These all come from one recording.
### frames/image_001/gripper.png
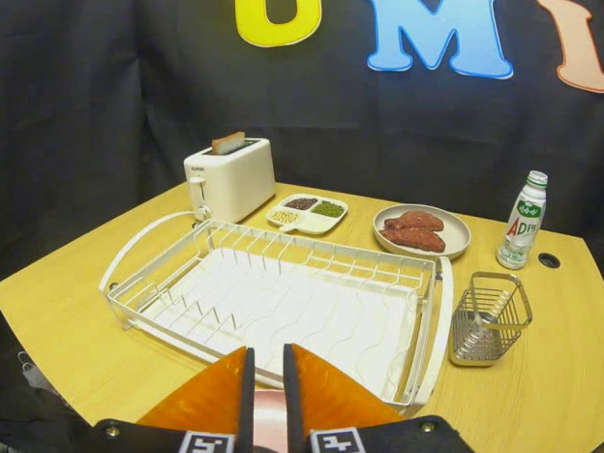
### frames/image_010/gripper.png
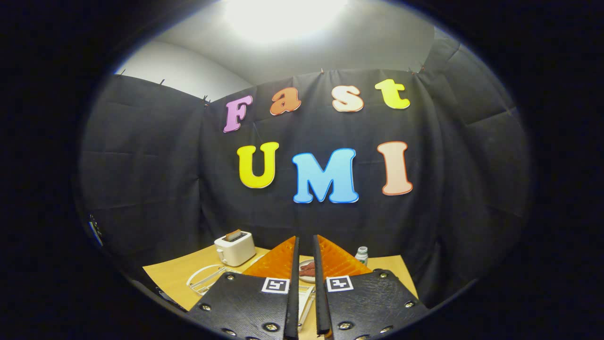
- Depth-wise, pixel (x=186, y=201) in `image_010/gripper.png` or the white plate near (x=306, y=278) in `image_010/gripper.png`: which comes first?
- The white plate near (x=306, y=278) in `image_010/gripper.png`.
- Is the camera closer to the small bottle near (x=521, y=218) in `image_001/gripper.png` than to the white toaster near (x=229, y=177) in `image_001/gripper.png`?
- Yes.
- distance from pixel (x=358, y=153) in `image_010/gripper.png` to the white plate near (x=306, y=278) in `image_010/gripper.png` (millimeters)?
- 727 mm.
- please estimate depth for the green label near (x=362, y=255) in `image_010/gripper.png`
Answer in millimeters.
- 476 mm.
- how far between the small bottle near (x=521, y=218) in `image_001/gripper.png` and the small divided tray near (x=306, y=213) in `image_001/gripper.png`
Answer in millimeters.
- 446 mm.
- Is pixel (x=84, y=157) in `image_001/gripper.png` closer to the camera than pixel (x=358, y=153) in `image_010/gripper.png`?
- No.
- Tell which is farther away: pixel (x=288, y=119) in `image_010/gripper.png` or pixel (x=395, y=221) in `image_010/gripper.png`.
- Pixel (x=288, y=119) in `image_010/gripper.png`.
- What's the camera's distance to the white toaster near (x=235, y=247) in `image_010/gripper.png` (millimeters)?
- 617 mm.
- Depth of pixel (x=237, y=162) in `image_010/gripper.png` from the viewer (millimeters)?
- 968 mm.
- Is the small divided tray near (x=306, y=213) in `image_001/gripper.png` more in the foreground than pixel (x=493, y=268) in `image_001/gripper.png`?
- No.
